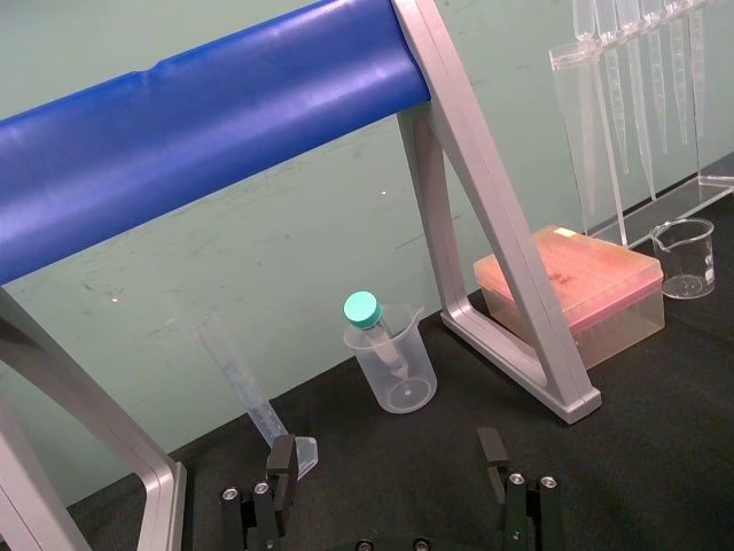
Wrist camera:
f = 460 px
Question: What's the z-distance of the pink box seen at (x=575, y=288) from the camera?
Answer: Approximately 30.1 cm

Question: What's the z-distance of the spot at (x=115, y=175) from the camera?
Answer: Approximately 23.0 cm

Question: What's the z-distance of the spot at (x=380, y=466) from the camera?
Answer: Approximately 32.1 cm

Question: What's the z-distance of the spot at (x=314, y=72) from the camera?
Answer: Approximately 24.4 cm

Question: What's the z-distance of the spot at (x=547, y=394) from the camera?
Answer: Approximately 29.5 cm

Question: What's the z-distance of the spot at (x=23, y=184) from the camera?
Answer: Approximately 22.5 cm

